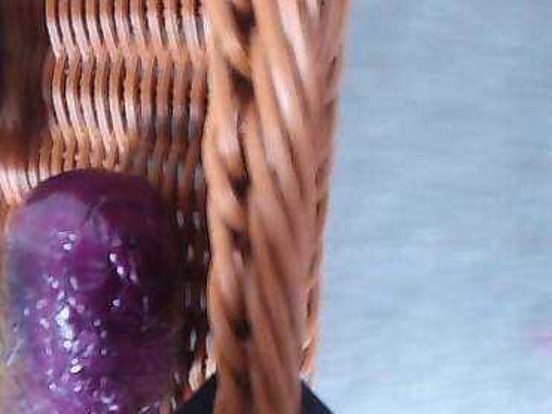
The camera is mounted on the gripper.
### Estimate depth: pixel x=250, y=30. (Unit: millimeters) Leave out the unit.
93

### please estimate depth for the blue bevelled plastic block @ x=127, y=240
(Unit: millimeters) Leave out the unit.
no blue bevelled plastic block visible

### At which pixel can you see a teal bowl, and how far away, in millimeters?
not in the image

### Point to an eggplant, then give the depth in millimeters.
x=85, y=337, 137 millimeters

